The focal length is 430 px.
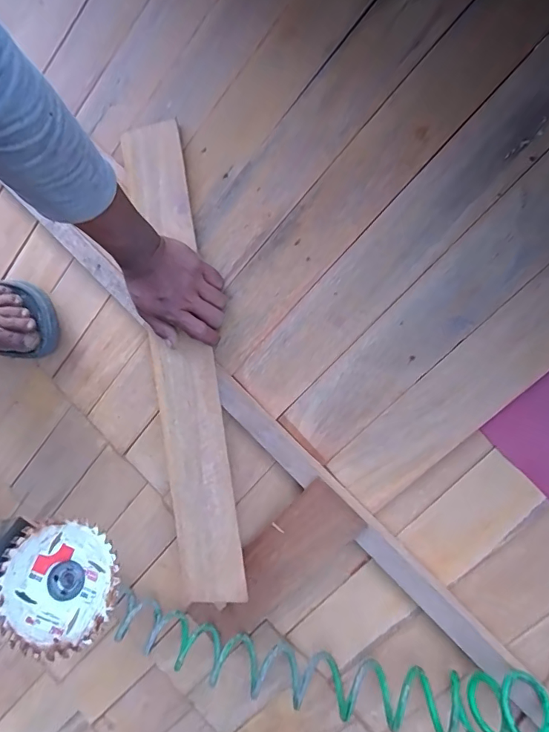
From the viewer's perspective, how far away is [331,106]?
0.481 meters

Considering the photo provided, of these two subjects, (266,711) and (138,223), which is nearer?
(138,223)

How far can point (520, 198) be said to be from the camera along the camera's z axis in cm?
43.4

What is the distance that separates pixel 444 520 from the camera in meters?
0.489

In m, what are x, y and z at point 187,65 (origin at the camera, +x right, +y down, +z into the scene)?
(-0.107, -0.369, 0.530)

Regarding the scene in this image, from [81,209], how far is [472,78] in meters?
0.410

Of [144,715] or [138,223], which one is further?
[144,715]

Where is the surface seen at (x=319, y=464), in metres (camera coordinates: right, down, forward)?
(0.054, 0.119, 0.521)

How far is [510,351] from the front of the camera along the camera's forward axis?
17.90 inches

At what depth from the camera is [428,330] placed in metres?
0.474

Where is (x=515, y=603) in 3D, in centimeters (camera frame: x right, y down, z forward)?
(26.2, 25.9, 46.9)

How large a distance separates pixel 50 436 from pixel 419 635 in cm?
56.7

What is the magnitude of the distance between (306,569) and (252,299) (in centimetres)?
34.1

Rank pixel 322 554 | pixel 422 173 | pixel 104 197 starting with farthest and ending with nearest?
pixel 322 554 > pixel 422 173 > pixel 104 197

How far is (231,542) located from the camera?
0.518m

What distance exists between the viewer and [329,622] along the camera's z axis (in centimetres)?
54.5

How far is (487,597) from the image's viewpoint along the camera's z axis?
1.564 ft

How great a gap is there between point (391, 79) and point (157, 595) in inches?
27.99

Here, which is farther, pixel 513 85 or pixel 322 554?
pixel 322 554

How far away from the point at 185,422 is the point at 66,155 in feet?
1.005

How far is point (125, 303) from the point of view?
0.566 m

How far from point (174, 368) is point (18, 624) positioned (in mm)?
297

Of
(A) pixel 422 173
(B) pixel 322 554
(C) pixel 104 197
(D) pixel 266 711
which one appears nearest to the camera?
(C) pixel 104 197
